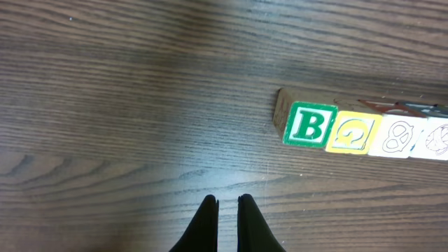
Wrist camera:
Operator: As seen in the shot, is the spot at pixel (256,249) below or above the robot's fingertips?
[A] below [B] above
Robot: [A] below
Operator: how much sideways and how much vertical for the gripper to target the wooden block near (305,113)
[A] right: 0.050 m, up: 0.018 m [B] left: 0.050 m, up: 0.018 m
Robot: [A] right: 0.050 m, up: 0.018 m
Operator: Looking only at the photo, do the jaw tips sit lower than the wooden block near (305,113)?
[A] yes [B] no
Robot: [A] yes
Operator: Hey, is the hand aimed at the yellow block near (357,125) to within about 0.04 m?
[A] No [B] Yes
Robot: [A] No
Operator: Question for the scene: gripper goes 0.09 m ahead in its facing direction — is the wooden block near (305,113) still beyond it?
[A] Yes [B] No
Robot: [B] No
